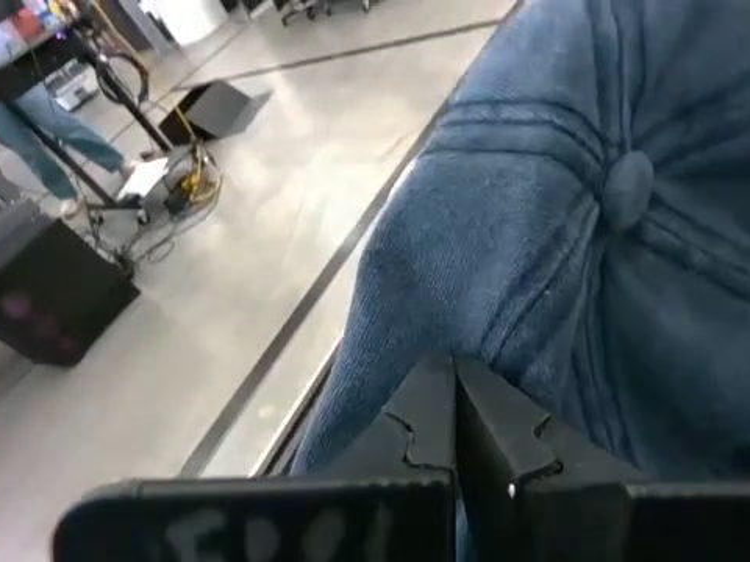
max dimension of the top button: 0.019 m.
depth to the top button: 0.116 m.
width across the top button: 0.011 m.
